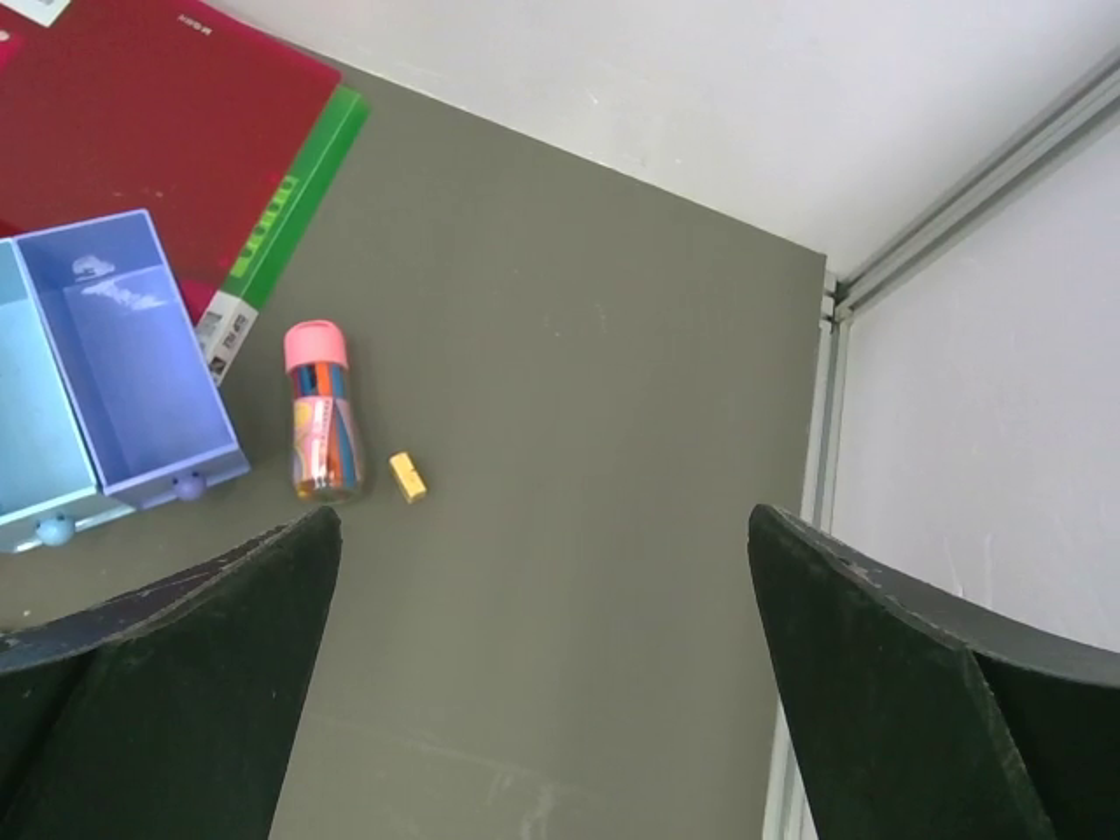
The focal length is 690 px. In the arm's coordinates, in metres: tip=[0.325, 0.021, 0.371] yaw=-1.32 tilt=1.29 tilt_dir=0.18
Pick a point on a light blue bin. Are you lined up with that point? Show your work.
Light blue bin: at (48, 506)
Where the gripper would land, going straight down: (416, 654)
Gap right in the image ≈ -0.211 m
Gap up in the image ≈ 0.064 m
Image right, in the arm's axes = (cos(yaw), sin(yaw)) = (cos(-1.32), sin(-1.32)) = (0.248, -0.969)
Image up, in the arm's axes = (-sin(yaw), cos(yaw)) = (0.969, 0.248)
Move = gap right · image right + gap up · image up = -0.211 · (0.248, -0.969) + 0.064 · (0.969, 0.248) = (0.010, 0.220) m
Target = tip + move = (0.325, 0.021) + (0.010, 0.220) = (0.335, 0.241) m
Length of the move = √(0.010² + 0.220²) = 0.220 m
Lined up (within 0.02 m)? 0.220 ≥ 0.02, so no
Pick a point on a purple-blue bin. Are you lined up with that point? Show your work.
Purple-blue bin: at (161, 441)
Where the gripper would land, going straight down: (416, 654)
Gap right in the image ≈ -0.181 m
Gap up in the image ≈ 0.129 m
Image right, in the arm's axes = (cos(yaw), sin(yaw)) = (cos(-1.32), sin(-1.32)) = (0.248, -0.969)
Image up, in the arm's axes = (-sin(yaw), cos(yaw)) = (0.969, 0.248)
Move = gap right · image right + gap up · image up = -0.181 · (0.248, -0.969) + 0.129 · (0.969, 0.248) = (0.080, 0.207) m
Target = tip + move = (0.325, 0.021) + (0.080, 0.207) = (0.405, 0.228) m
Length of the move = √(0.080² + 0.207²) = 0.222 m
Lined up (within 0.02 m)? 0.222 ≥ 0.02, so no
